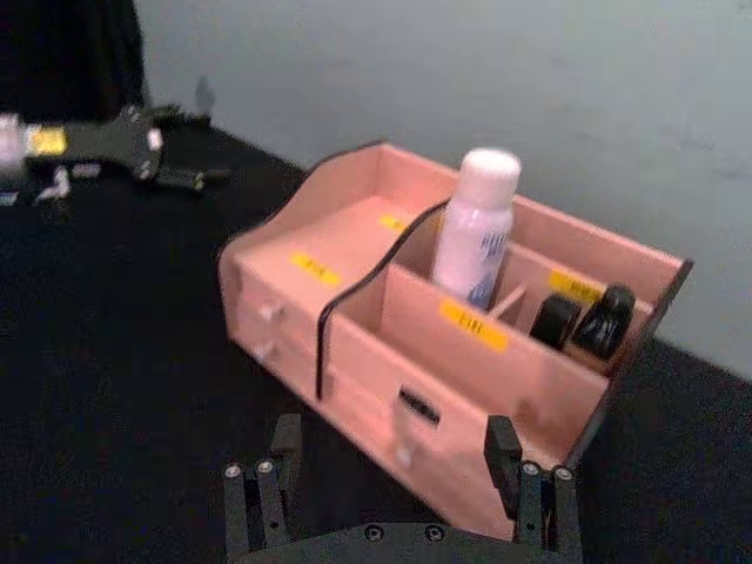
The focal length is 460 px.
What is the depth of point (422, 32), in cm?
49.8
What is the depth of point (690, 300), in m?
0.429
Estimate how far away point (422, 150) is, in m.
0.560
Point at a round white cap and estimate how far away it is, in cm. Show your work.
Location: (489, 173)
Endpoints: (481, 207), (496, 149)
Apparent size = √((496 − 481)² + (207 − 149)²) = 60 px
Physical size ≈ 3.7 cm
Depth = focal length × physical size ÷ apparent size = 460 × 3.7 ÷ 60 = 28.4 cm
